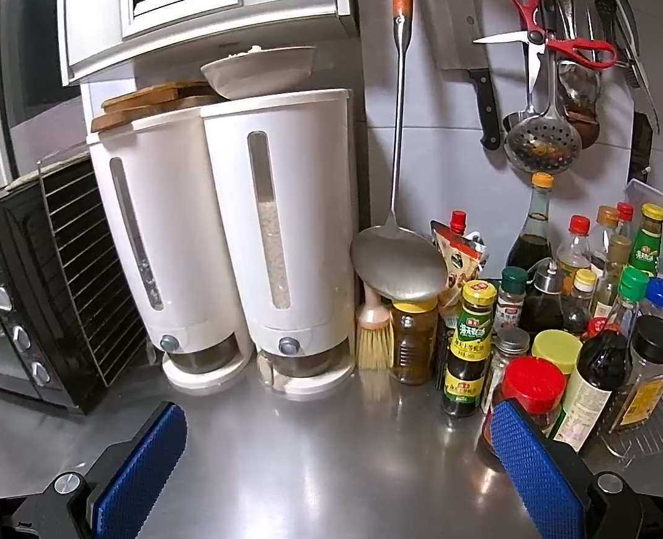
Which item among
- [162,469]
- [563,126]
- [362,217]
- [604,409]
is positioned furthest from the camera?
[362,217]

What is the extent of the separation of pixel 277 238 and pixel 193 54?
1.205 feet

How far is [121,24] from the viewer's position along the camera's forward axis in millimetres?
387

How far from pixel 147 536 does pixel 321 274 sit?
373mm

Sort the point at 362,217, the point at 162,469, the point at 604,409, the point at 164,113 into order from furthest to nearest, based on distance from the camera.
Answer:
the point at 362,217 > the point at 164,113 > the point at 604,409 > the point at 162,469

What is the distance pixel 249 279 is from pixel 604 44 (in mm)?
554

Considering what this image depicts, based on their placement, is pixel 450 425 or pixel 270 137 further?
pixel 450 425

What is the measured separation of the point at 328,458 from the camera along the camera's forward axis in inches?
16.22

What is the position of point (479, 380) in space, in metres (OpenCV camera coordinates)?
(0.181, 0.132, 0.421)

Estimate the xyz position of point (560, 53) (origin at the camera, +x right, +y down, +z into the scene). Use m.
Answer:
(0.292, -0.287, 0.365)

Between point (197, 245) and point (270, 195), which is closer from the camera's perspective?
point (270, 195)

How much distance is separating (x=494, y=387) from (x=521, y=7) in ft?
1.609

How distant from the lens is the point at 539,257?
1.519 feet

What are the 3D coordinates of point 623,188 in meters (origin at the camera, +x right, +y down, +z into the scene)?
(0.489, -0.147, 0.485)

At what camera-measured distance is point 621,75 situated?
0.402 m

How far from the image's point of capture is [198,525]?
0.327 m

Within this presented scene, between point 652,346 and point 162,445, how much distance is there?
1.386 ft

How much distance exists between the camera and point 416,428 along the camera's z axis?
44.2 centimetres

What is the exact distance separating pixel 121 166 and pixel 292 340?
296 mm

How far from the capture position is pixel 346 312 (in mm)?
494

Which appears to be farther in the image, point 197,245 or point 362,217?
point 362,217

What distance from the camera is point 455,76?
1.510ft

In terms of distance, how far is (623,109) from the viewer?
428 millimetres
